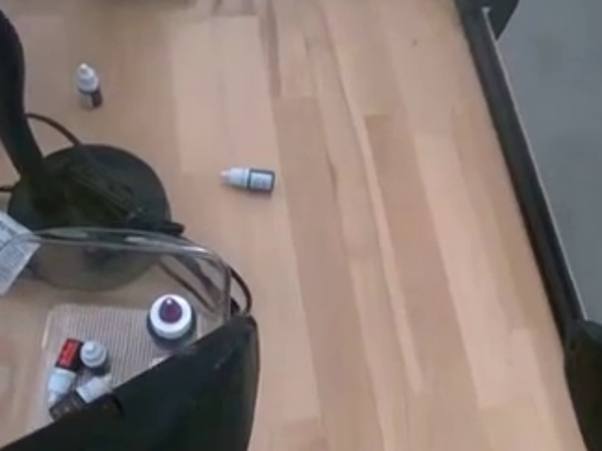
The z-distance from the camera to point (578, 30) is 196.8 cm.
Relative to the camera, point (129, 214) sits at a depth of 50.1 cm.
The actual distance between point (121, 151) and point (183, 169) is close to 5.9 cm.
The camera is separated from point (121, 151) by 54.3 cm.
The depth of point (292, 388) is 50.3 cm.
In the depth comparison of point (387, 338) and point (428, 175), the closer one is point (387, 338).
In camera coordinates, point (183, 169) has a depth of 57.8 cm.
